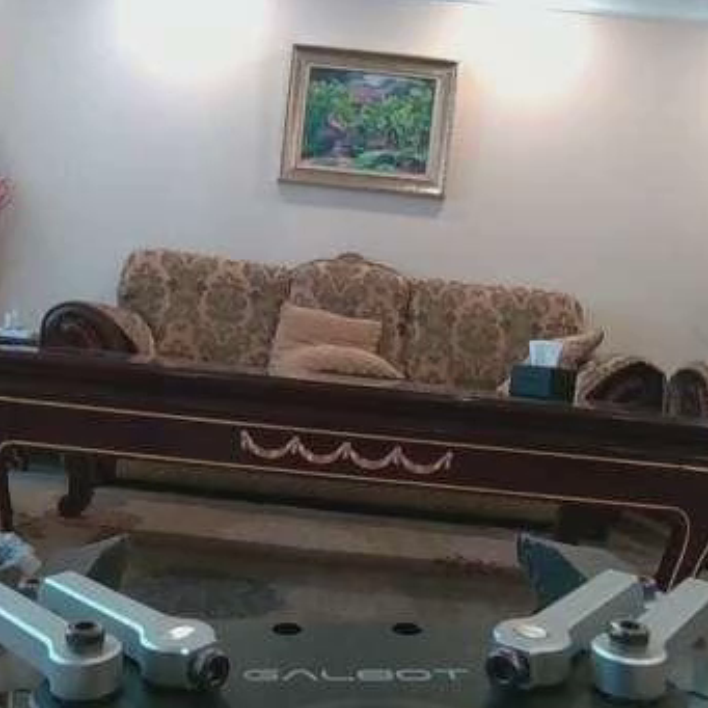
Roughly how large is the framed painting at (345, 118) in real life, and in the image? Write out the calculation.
Actual size ≈ 78.7 cm
Endpoints: (286, 112), (451, 129)
Apparent size = √((451 − 286)² + (129 − 112)²) = 166 px
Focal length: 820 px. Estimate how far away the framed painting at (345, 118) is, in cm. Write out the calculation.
Distance = focal length × actual size / apparent size = 820 × 78.7 / 166 = 388.8 cm
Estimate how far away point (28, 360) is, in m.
1.70
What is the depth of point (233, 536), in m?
2.43
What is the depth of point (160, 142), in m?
3.88
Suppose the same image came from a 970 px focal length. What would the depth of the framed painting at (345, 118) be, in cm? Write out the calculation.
Distance = focal length × actual size / apparent size = 970 × 78.7 / 166 = 459.9 cm
